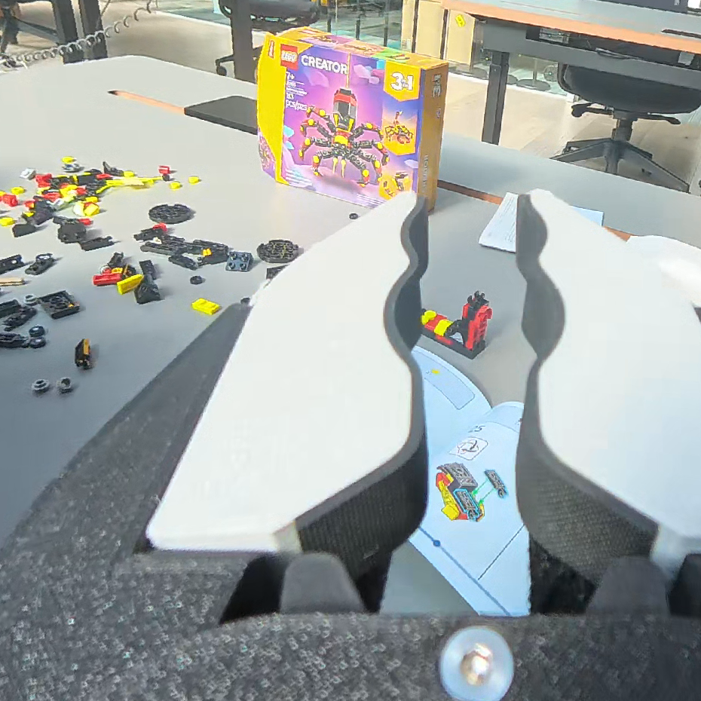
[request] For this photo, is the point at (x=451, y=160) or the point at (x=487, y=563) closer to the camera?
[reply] the point at (x=487, y=563)
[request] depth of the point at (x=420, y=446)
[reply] 77 mm
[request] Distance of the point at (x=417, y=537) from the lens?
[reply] 276 mm
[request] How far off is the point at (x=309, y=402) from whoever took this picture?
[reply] 82 mm
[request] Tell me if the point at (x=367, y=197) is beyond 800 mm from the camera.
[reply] no
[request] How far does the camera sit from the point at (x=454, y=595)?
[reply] 271 mm
